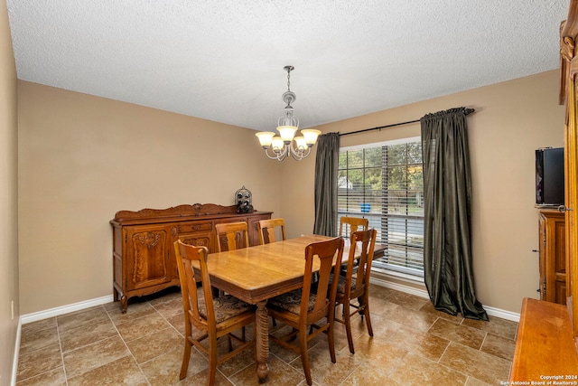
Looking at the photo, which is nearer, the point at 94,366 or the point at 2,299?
the point at 2,299

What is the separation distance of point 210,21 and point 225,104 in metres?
1.73

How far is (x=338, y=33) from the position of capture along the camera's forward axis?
2.00m

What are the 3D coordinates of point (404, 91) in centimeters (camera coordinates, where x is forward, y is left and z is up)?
(315, -136, 119)

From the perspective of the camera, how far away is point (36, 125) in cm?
288

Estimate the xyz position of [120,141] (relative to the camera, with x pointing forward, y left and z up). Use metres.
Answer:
(3.46, 2.18, 0.67)

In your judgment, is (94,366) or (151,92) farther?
(151,92)

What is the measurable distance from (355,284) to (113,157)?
327 cm

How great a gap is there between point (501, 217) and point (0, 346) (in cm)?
416

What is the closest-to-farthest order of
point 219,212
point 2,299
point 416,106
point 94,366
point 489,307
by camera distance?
point 2,299 → point 94,366 → point 489,307 → point 416,106 → point 219,212

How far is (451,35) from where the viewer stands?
203 centimetres

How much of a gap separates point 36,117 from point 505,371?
16.3 ft

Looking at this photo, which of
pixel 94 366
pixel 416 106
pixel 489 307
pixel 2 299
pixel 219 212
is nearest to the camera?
pixel 2 299

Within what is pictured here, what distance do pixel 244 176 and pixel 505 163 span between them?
12.0 feet

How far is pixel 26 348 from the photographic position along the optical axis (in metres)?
2.35

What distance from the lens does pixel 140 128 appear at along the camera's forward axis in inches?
142

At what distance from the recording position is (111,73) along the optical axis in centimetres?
266

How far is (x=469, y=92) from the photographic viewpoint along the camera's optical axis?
3078 mm

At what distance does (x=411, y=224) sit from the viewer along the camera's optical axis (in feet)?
12.2

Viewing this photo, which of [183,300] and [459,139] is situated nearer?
[183,300]

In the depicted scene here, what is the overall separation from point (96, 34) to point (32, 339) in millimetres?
2770

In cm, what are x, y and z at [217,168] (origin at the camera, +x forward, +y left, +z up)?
(442, 119, 40)

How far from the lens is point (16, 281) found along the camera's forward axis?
2.51m
